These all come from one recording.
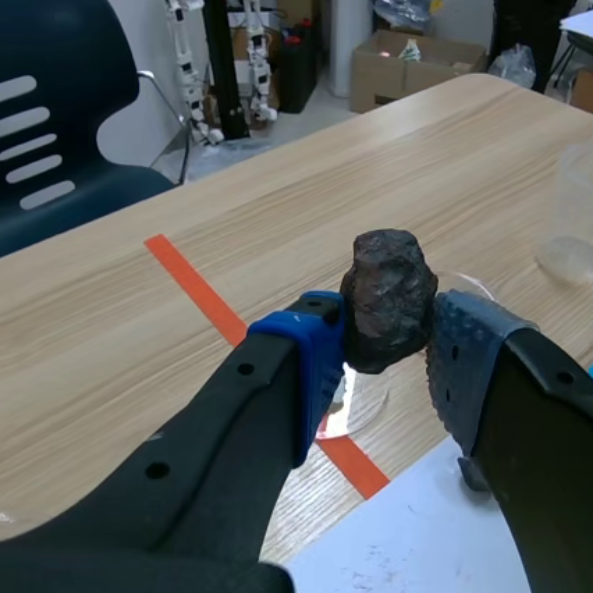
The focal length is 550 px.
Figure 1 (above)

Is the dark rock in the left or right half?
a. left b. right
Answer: b. right
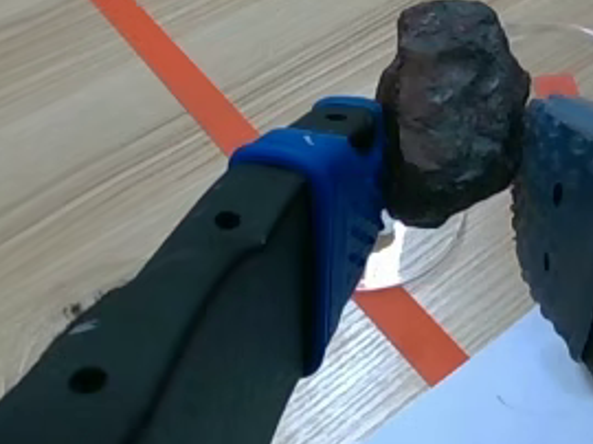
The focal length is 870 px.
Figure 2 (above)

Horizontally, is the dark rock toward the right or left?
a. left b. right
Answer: b. right
